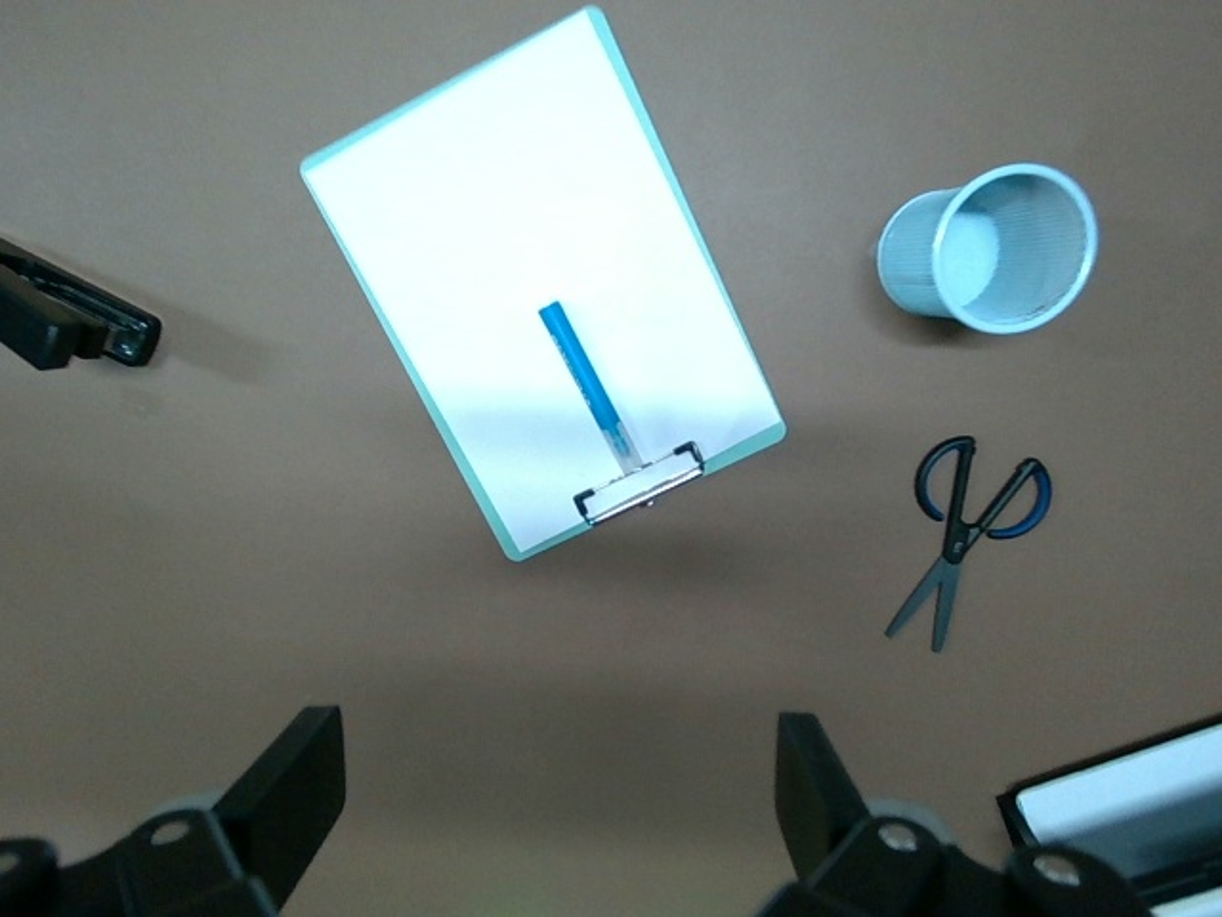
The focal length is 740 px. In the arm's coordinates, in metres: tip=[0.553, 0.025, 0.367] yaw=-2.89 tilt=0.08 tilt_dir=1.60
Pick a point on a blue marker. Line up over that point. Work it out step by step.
Blue marker: at (554, 316)
Where the gripper would land: (603, 448)
Gap right in the picture: about -0.031 m
Gap up in the picture: about 0.092 m
Picture right, in the arm's axes = (cos(yaw), sin(yaw)) = (cos(-2.89), sin(-2.89)) = (-0.969, -0.249)
Picture up, in the arm's axes = (-sin(yaw), cos(yaw)) = (0.249, -0.969)
Move = gap right * picture right + gap up * picture up = -0.031 * (-0.969, -0.249) + 0.092 * (0.249, -0.969) = (0.053, -0.081) m
Goal = tip + move = (0.553, 0.025) + (0.053, -0.081) = (0.606, -0.056) m
Distance to move = sqrt(0.053^2 + (-0.081)^2) = 0.097 m
Lined up before moving (within 0.02 m)? 0.097 >= 0.02, so no
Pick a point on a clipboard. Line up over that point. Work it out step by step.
Clipboard: at (516, 191)
Where the gripper would land: (603, 448)
Gap right in the picture: about -0.055 m
Gap up in the picture: about 0.173 m
Picture right, in the arm's axes = (cos(yaw), sin(yaw)) = (cos(-2.89), sin(-2.89)) = (-0.969, -0.249)
Picture up, in the arm's axes = (-sin(yaw), cos(yaw)) = (0.249, -0.969)
Move = gap right * picture right + gap up * picture up = -0.055 * (-0.969, -0.249) + 0.173 * (0.249, -0.969) = (0.096, -0.154) m
Goal = tip + move = (0.553, 0.025) + (0.096, -0.154) = (0.649, -0.129) m
Distance to move = sqrt(0.096^2 + (-0.154)^2) = 0.181 m
Lined up before moving (within 0.02 m)? 0.181 >= 0.02, so no
